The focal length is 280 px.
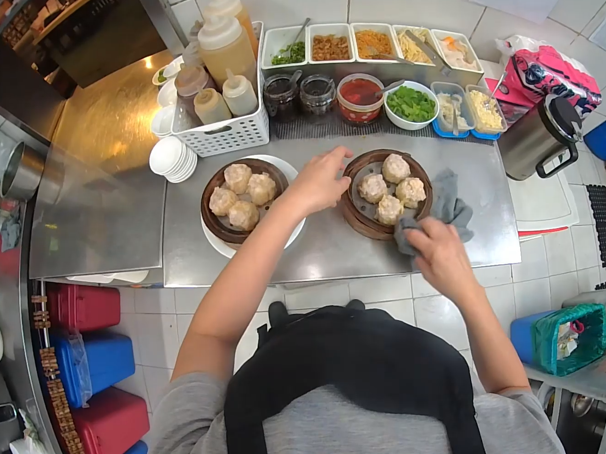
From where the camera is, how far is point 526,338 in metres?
0.915

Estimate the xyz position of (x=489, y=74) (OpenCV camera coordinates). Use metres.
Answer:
(0.440, -0.399, 0.510)

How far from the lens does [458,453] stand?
133 millimetres

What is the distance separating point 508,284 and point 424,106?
3.941 ft

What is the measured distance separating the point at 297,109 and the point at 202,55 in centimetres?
21.2

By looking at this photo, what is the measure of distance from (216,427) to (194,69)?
0.482 m

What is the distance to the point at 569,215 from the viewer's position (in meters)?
0.534

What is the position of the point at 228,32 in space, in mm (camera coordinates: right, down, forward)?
(-121, -290, 338)

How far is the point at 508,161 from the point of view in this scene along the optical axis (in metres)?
0.545

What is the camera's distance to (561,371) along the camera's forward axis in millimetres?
665

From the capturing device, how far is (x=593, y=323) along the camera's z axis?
2.391 ft

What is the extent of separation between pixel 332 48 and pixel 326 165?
0.345 m

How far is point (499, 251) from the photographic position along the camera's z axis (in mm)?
423

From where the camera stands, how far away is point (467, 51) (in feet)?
1.508

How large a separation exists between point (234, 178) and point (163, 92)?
0.289 m

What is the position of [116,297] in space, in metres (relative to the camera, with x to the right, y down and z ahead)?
(-1.072, 0.358, 1.302)

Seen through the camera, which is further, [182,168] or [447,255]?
[182,168]

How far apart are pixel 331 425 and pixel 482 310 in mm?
270

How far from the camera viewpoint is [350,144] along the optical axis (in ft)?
1.676
